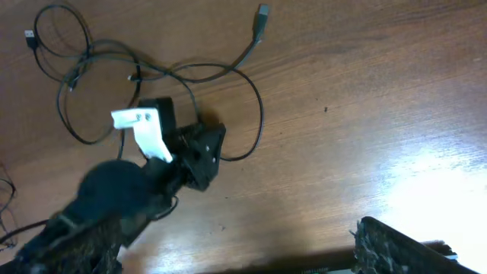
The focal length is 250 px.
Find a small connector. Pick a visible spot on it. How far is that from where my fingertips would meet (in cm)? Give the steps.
Where the fingertips would meet: at (240, 226), depth ≈ 9.5 cm
Small connector: at (33, 44), depth ≈ 46.2 cm
Ahead = object depth − fingertip depth = 46.2 − 9.5 = 36.7 cm
Right of the fingertips ≈ -39.3 cm
Down from the fingertips ≈ -20.8 cm
Total distance = √(ahead² + right² + down²) = √(36.7² + (-39.3)² + (-20.8)²) = 57.7 cm
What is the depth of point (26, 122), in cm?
50.1
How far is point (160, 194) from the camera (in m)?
0.290
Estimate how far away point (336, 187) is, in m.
0.385
